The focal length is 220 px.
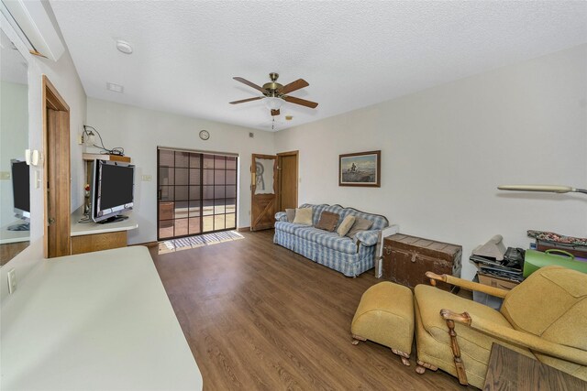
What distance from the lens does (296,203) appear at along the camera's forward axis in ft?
17.6

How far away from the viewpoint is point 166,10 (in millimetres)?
1750

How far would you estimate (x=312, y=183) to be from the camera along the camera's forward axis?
495 centimetres

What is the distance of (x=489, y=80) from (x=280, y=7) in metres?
2.50

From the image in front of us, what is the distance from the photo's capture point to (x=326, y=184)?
183 inches

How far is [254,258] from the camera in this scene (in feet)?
12.5

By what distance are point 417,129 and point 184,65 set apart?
3.13 metres

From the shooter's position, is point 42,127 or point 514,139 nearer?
point 42,127

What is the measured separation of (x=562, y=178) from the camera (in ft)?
7.17

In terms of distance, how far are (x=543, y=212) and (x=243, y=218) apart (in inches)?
199

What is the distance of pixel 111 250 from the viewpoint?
1.60 m

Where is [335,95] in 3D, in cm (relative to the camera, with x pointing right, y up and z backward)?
(63, 150, -337)

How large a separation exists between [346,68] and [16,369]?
3.05 meters

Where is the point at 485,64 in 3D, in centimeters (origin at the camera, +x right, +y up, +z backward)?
(209, 143, -245)

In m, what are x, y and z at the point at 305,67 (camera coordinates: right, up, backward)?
(0.14, 1.45, -2.54)

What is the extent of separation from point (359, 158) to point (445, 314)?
2.89m

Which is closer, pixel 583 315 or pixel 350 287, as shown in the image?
pixel 583 315

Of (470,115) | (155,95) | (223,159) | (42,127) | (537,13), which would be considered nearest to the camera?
(42,127)

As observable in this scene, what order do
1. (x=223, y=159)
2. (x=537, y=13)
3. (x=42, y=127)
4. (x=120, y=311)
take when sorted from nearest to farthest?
(x=120, y=311) < (x=42, y=127) < (x=537, y=13) < (x=223, y=159)

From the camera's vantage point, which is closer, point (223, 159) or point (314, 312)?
point (314, 312)

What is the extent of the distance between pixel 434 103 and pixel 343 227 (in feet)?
7.06

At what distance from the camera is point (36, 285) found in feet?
3.58

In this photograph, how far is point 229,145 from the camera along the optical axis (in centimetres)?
525
